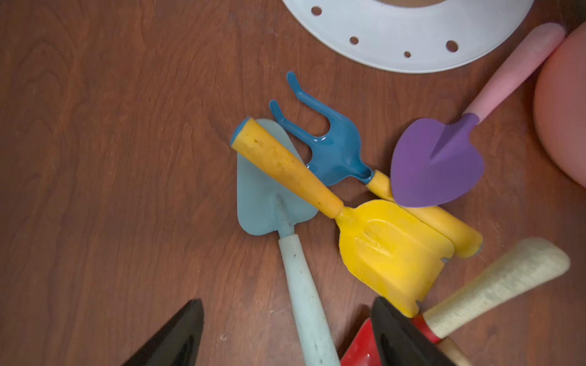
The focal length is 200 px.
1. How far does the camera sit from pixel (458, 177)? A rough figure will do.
Roughly 18 cm.
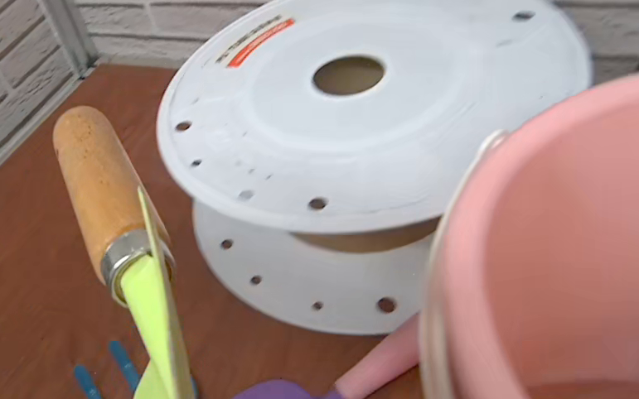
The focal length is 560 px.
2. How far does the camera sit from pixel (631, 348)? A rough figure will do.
Roughly 33 cm.
